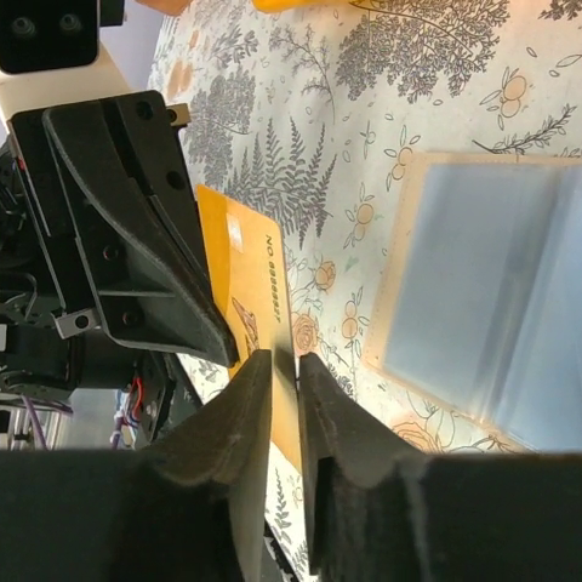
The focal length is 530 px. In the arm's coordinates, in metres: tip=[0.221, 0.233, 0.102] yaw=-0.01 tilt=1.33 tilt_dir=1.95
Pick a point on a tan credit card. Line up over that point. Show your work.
Tan credit card: at (241, 230)
Where the gripper would land: (485, 376)
Offset right in the picture ≈ -0.001 m
Offset up in the picture ≈ 0.038 m
Picture right, in the arm's axes = (cos(yaw), sin(yaw)) = (cos(-0.01), sin(-0.01)) = (1.000, -0.010)
Picture up, in the arm's axes = (-sin(yaw), cos(yaw)) = (0.010, 1.000)
Move = offset right · picture right + offset up · picture up = -0.001 · (1.000, -0.010) + 0.038 · (0.010, 1.000) = (-0.001, 0.038) m
Goal = tip + move = (0.221, 0.233) + (-0.001, 0.038) = (0.220, 0.271) m
Distance to move = √((-0.001)² + 0.038²) = 0.038 m
Lined up before moving (within 0.02 m)? 0.038 ≥ 0.02, so no
